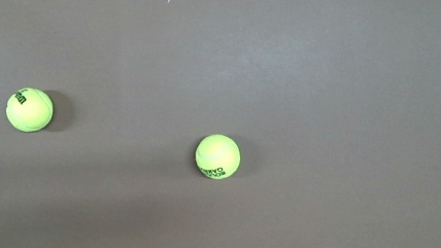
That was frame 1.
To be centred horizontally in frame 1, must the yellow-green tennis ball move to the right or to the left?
right
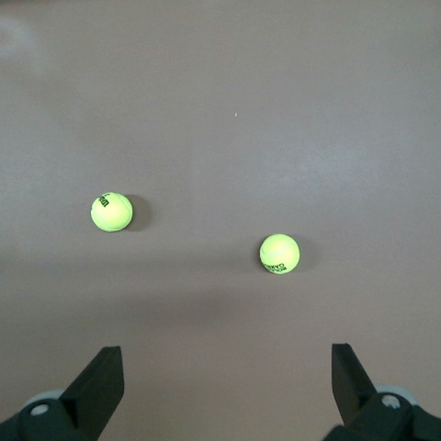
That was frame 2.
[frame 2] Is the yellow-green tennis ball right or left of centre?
left
